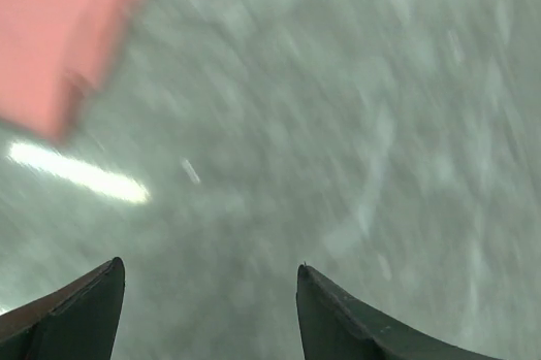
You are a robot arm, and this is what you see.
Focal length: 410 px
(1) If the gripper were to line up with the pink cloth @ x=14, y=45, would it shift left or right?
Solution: left
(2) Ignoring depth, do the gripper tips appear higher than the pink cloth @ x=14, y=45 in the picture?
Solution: no
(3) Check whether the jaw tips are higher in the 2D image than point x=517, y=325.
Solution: yes
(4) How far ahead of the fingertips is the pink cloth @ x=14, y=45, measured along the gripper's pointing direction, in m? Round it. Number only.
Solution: 0.16
